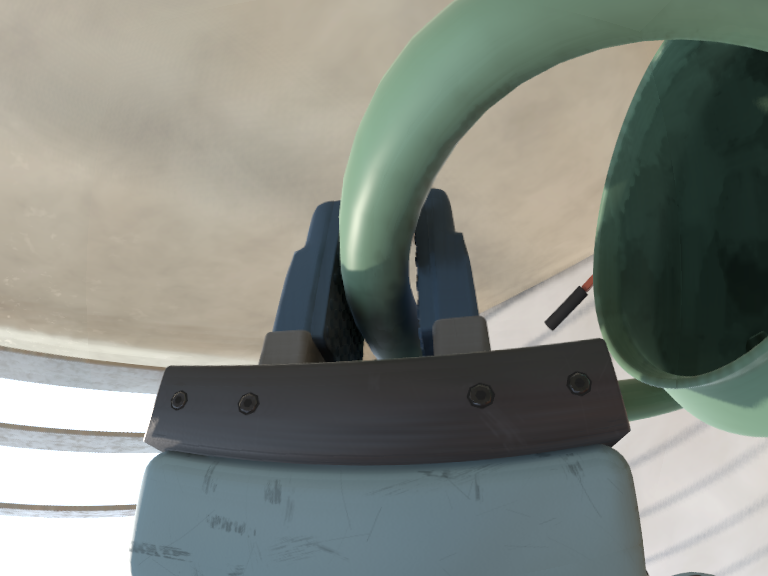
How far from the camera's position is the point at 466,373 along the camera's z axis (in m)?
0.064

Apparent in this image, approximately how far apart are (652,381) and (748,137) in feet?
0.510

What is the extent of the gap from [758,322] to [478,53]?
0.283 meters

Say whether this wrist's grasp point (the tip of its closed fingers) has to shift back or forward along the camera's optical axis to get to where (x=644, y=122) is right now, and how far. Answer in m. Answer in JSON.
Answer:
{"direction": "back", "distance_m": 0.025}

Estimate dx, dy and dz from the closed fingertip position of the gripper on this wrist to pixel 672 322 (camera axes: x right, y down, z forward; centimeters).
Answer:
(16.0, 3.7, 3.8)

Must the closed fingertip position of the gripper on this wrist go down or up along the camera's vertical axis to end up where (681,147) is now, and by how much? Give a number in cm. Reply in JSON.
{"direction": "up", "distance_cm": 4.8}

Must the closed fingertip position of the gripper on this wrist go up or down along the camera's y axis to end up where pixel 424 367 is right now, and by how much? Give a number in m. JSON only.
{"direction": "down", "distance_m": 0.032}

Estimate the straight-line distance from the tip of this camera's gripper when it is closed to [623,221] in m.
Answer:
0.097

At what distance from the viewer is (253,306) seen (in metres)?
1.079

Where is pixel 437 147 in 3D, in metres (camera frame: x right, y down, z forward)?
(0.009, -0.024, 0.061)

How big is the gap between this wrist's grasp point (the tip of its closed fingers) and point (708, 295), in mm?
201

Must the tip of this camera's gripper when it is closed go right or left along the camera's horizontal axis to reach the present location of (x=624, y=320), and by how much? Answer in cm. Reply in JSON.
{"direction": "right", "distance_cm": 9.6}

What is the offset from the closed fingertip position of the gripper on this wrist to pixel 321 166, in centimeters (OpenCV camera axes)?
(-11.4, -20.1, 52.0)

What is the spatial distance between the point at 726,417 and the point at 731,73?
0.144 metres

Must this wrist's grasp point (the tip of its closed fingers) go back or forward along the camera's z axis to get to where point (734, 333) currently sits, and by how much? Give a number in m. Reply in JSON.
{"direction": "forward", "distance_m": 0.038}

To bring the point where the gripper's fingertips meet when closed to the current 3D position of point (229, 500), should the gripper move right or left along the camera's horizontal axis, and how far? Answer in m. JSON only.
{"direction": "left", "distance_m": 0.028}

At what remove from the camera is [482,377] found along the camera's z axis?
0.063 m

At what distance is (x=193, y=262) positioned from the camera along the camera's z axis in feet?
2.634

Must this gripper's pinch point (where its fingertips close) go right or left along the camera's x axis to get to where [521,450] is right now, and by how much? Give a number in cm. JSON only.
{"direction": "right", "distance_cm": 2.0}

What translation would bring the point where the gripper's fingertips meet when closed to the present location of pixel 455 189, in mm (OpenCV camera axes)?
(156, -200, 676)
